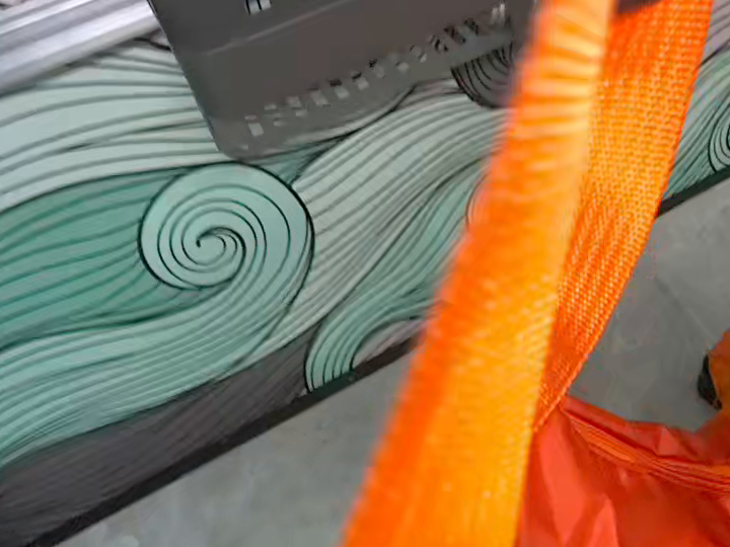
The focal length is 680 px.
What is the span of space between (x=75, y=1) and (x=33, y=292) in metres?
0.233

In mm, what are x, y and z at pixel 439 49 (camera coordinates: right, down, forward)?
(51, -128, 436)

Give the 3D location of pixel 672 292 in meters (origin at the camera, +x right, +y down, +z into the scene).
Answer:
(0.328, 0.018, 0.676)

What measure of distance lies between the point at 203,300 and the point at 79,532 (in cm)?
26.3

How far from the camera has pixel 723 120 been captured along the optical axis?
2.504ft

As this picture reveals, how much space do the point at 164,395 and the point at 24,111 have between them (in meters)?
0.277

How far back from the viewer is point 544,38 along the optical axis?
6.9 cm

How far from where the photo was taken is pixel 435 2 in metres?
0.419

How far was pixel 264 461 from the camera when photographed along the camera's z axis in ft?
2.296

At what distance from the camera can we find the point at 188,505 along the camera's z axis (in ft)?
2.274

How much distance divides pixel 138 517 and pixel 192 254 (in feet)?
0.823

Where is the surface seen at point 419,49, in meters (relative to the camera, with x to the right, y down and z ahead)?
(0.038, -0.126, 0.432)

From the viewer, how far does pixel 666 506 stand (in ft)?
0.977

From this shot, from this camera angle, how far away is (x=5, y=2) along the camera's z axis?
1.673ft

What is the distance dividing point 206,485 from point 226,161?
298 millimetres

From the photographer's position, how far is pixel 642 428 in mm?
307

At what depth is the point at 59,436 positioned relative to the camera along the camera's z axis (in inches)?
27.58
